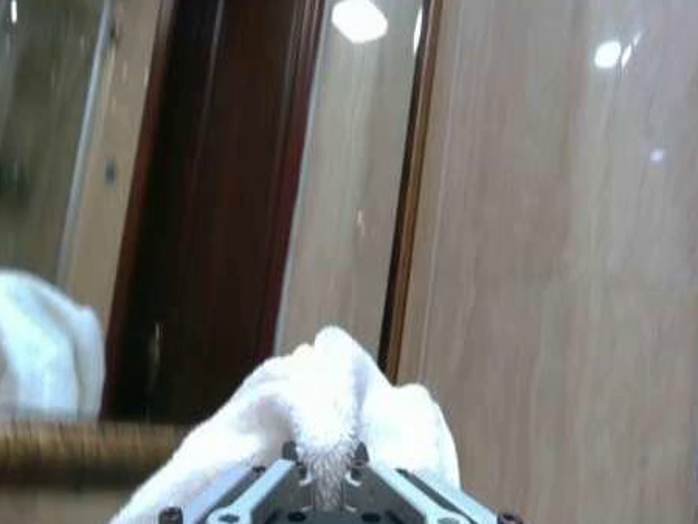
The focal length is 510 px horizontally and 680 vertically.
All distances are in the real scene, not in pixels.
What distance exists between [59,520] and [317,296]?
645mm

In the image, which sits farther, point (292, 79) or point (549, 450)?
point (292, 79)

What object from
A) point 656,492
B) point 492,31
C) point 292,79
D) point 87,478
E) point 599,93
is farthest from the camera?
point 292,79

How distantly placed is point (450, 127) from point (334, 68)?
1.025ft

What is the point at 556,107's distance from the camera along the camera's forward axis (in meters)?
0.812

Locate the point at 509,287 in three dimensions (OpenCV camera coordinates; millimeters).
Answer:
(242, 30, 801)

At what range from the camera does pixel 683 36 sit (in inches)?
28.54

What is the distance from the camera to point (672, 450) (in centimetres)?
63.8

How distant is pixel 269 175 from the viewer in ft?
3.842

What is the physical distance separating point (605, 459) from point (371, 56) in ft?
2.240

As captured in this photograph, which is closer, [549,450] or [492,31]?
[549,450]

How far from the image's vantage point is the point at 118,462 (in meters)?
0.448

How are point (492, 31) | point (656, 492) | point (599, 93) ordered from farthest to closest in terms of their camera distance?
point (492, 31)
point (599, 93)
point (656, 492)

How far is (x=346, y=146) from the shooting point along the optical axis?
104.0 cm

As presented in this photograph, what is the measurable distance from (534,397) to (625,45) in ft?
1.302

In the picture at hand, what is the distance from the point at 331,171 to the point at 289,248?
156mm

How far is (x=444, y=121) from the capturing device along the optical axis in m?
0.930

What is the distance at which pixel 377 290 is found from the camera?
92.7 centimetres

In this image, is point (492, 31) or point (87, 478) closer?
point (87, 478)

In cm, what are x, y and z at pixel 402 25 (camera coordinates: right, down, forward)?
(10.1, -35.1, 102.7)

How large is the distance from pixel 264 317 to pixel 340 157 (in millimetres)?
305

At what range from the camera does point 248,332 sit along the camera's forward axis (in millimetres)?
1078

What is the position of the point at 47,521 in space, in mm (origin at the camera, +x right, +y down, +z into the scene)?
(-256, 165, 397)
